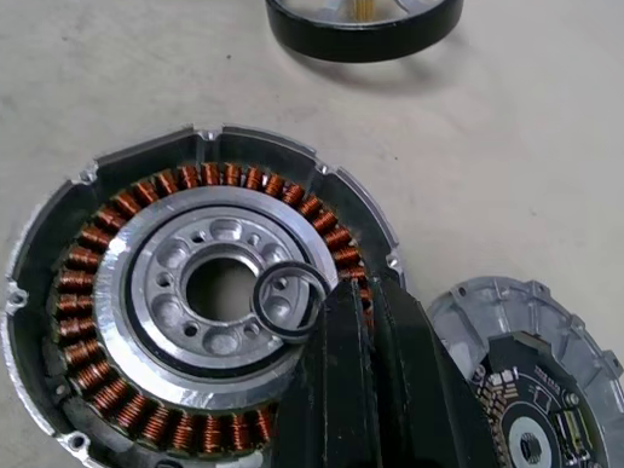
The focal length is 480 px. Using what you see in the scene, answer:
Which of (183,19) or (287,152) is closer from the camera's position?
(287,152)

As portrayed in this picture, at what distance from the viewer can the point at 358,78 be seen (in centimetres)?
16.4

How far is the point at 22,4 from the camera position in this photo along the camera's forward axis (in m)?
0.151

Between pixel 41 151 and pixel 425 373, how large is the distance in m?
0.114

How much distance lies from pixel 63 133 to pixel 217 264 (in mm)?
58

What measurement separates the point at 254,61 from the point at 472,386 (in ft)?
0.396

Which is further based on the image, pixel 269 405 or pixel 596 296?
pixel 596 296

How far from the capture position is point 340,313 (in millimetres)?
81

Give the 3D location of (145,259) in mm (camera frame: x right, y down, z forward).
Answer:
(-35, 5, 101)

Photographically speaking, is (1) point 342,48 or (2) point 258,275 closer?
(2) point 258,275

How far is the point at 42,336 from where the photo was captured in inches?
3.70

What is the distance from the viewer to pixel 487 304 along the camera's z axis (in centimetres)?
10.3

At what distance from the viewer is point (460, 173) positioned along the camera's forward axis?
0.149 meters

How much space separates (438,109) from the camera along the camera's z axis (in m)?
0.163

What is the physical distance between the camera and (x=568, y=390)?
107 mm

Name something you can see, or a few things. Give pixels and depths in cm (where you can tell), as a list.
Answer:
- silvery lid (548, 419): 10.2 cm
- small black ring (289, 296)
- motor housing (203, 310)

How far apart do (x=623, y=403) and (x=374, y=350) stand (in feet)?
0.227

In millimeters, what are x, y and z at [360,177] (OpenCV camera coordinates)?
(14, -17, 141)
